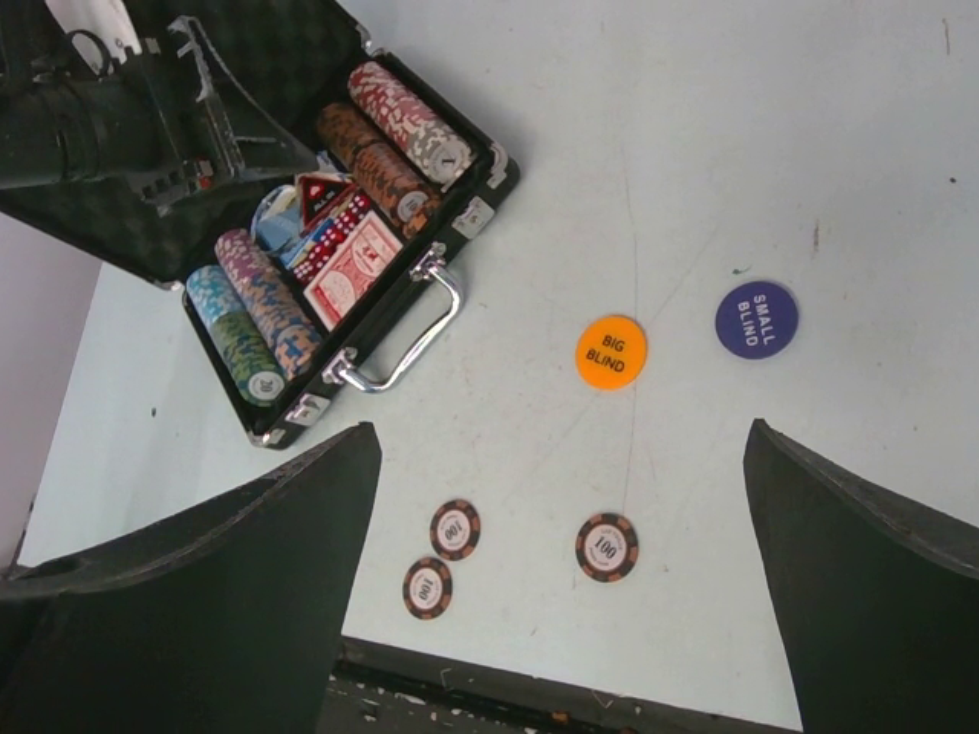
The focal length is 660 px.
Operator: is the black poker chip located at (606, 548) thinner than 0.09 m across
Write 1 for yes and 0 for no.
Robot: 1
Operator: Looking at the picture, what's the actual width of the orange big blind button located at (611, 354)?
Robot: ~0.048 m
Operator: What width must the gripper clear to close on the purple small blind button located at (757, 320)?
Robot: ~0.048 m
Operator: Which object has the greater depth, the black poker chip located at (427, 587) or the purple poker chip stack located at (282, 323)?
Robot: The purple poker chip stack
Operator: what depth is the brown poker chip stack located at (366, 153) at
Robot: ~0.521 m
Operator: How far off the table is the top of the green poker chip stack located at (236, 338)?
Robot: ~0.046 m
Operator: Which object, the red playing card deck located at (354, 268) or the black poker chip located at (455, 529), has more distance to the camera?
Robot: The red playing card deck
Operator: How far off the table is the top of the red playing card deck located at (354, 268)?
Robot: ~0.027 m
